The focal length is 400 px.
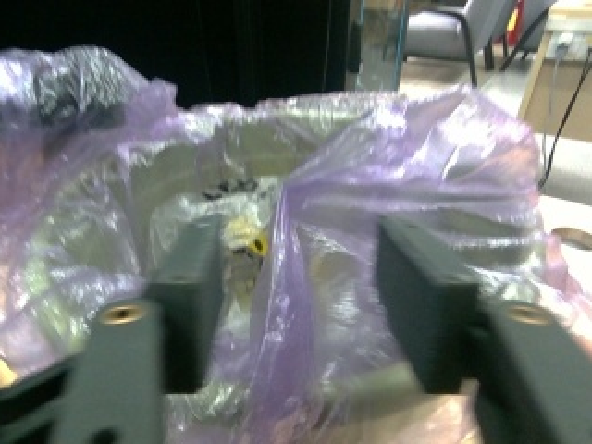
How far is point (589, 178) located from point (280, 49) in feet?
4.921

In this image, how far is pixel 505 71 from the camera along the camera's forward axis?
3.386 m

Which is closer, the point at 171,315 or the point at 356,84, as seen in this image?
the point at 171,315

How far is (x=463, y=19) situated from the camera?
115.08 inches

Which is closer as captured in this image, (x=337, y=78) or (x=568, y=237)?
(x=568, y=237)

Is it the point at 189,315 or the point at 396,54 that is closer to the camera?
the point at 189,315

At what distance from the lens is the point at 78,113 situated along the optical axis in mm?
145

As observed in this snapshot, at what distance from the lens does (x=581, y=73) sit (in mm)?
1364

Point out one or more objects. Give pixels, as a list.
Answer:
- bag [283, 269]

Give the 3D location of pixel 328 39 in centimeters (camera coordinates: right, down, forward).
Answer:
(11.0, -63.5, 140.8)

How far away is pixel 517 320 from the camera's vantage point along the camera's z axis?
0.218ft

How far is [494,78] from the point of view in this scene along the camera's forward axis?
3236 millimetres

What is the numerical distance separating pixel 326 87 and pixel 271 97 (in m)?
0.246

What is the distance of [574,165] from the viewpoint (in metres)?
2.007

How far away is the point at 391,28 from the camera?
180.6 cm

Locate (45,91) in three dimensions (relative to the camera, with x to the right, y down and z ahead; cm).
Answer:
(-9.0, -4.7, 13.7)

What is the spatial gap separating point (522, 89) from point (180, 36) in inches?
103.63
